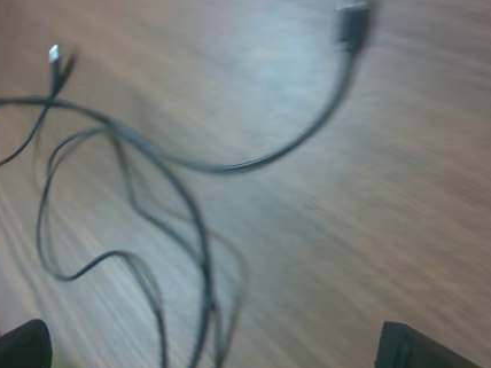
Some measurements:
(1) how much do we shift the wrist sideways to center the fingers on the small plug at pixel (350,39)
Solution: 75 mm to the right or so.
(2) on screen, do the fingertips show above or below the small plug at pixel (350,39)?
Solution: The fingertips appear below the small plug at pixel (350,39) in the photo.
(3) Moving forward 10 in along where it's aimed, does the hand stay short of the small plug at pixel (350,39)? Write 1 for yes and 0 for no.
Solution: 0
